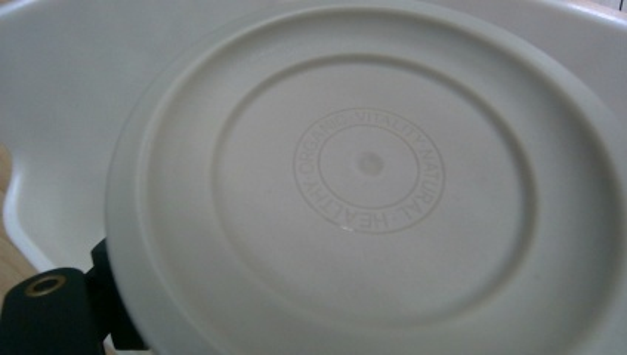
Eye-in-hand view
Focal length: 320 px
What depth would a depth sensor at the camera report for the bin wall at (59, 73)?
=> 104 mm
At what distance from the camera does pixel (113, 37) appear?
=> 113 mm
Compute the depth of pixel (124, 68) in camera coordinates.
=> 121 mm
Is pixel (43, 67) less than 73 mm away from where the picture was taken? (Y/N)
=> N
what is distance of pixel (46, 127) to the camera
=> 106 mm
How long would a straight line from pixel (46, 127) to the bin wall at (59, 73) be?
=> 19 mm
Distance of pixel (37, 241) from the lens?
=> 96 mm
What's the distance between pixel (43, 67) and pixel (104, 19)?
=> 25 mm
